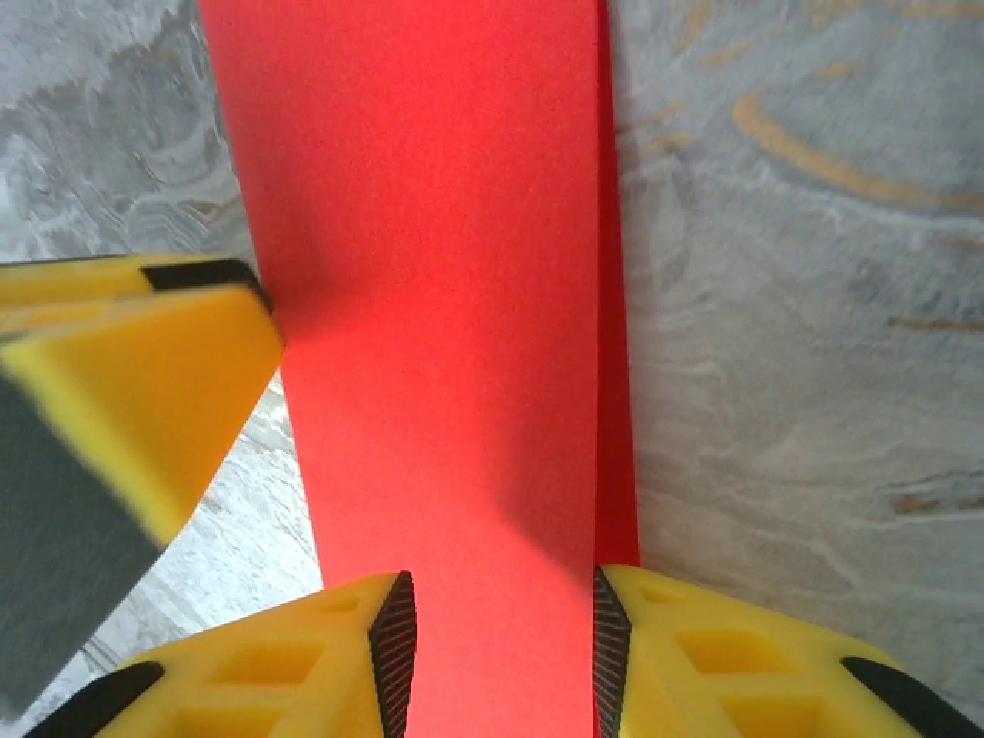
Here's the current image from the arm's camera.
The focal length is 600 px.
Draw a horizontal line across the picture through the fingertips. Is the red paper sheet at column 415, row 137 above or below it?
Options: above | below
above
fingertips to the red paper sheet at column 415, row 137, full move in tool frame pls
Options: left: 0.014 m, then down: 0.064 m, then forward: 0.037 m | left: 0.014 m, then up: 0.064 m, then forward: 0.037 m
left: 0.014 m, then up: 0.064 m, then forward: 0.037 m
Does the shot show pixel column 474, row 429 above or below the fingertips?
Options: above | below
above
